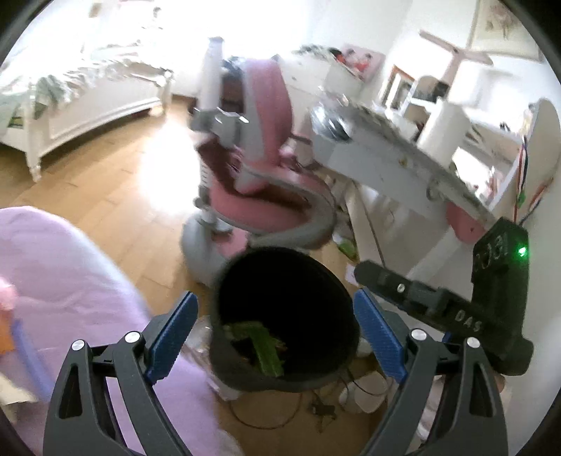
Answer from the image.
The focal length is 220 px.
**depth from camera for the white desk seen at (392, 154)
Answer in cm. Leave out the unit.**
30.7

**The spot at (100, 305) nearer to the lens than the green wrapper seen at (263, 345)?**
yes

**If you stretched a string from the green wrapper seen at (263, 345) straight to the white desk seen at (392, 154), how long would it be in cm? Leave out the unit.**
52.5

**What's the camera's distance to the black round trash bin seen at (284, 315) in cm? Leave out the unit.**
57.1

